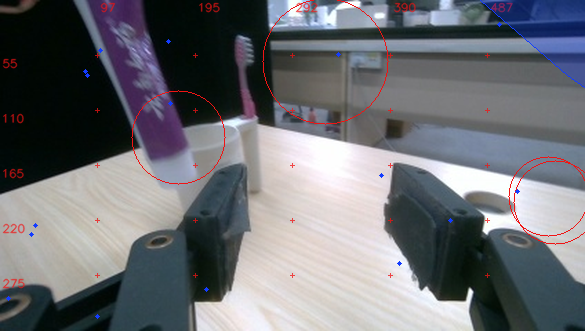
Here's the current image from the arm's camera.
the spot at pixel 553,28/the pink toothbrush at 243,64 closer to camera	pink toothbrush at 243,64
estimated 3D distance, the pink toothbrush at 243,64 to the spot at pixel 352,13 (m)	1.49
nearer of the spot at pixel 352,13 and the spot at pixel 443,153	spot at pixel 352,13
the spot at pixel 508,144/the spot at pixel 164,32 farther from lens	spot at pixel 508,144
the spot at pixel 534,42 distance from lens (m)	1.15
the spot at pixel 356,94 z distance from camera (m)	1.74
